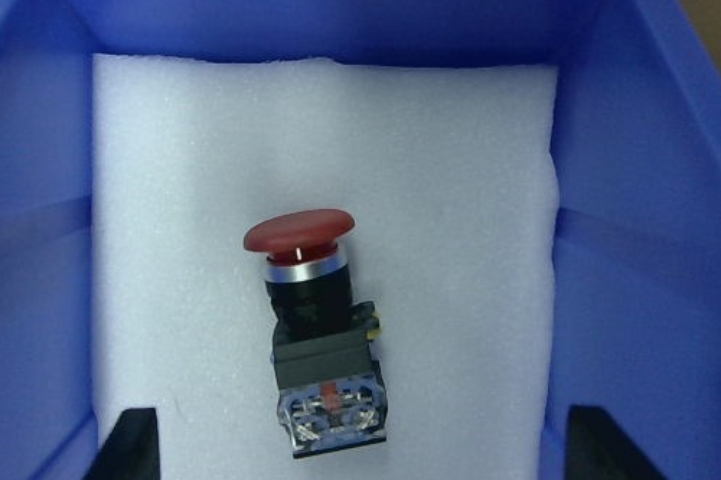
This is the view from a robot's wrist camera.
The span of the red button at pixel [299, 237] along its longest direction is 35 millimeters.
